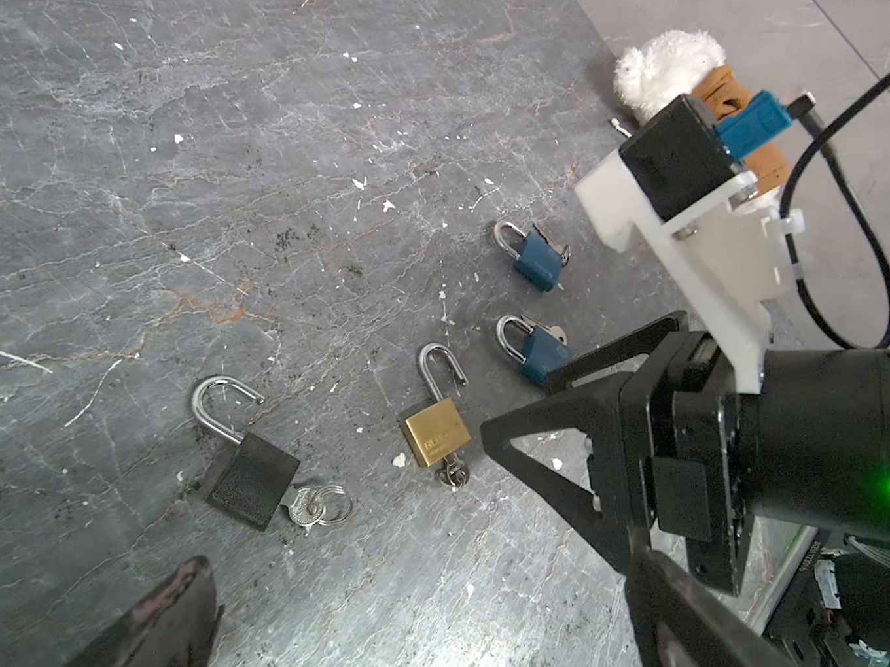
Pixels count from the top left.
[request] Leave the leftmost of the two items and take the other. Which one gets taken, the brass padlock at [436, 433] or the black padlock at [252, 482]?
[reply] the brass padlock
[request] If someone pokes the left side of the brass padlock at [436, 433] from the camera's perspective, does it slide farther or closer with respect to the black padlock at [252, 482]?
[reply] farther
